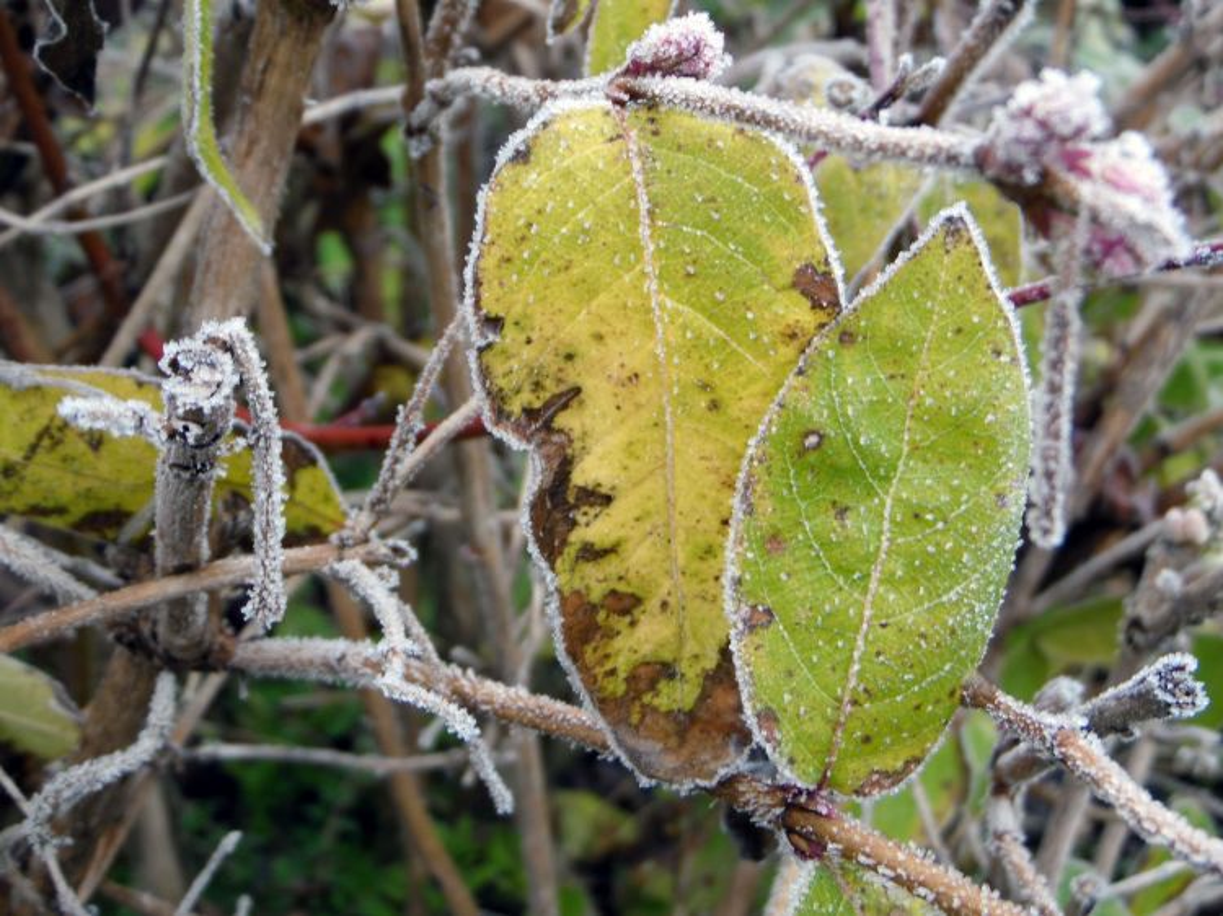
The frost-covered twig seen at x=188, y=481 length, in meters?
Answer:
0.030
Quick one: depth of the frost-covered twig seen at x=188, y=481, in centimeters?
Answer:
18.1
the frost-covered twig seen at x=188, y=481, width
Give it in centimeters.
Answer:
0.5
